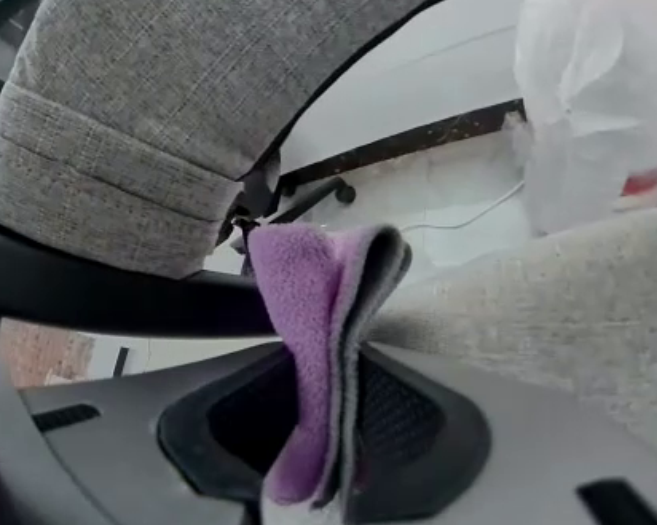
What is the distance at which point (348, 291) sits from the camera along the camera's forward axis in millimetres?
99

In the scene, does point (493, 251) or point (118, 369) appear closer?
point (493, 251)

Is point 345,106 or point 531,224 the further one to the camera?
point 345,106

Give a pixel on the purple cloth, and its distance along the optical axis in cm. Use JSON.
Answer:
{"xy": [318, 305], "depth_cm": 9.8}

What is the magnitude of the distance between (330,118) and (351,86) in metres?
0.13

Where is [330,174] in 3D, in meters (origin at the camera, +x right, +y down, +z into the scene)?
(0.010, -0.351, 0.918)

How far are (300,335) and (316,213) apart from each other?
0.83 m

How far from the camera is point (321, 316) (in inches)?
3.86

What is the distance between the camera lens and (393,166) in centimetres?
74.7

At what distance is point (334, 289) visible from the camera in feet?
0.33

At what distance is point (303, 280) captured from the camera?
97 mm

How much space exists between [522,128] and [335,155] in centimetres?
59.6

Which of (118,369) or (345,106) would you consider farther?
(118,369)

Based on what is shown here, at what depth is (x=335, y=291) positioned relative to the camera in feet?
0.33

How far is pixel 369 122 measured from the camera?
636 mm

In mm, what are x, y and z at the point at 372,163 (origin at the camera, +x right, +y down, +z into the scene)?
(159, -351, 801)

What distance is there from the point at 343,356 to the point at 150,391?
0.237ft

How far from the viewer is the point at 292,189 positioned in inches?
40.71
